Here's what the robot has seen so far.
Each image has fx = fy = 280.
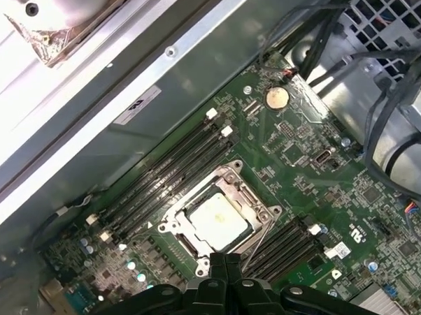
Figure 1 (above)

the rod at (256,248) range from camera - 258 mm.
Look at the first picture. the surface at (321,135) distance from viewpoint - 254 mm.
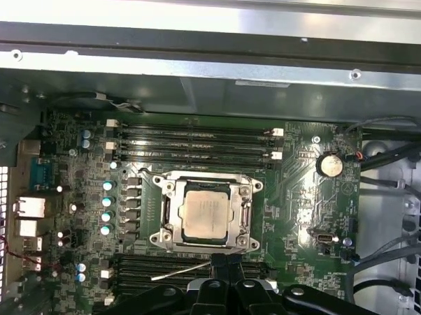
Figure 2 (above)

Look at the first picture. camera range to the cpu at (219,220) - 254 mm.
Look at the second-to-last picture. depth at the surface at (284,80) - 255 mm.
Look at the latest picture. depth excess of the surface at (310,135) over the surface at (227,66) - 149 mm.
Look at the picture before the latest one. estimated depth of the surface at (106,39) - 291 mm.
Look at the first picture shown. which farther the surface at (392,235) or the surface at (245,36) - The surface at (392,235).
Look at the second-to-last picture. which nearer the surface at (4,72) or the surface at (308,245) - The surface at (308,245).
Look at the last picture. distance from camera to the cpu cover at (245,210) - 255 mm.
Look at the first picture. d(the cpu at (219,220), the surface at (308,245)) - 84 mm.
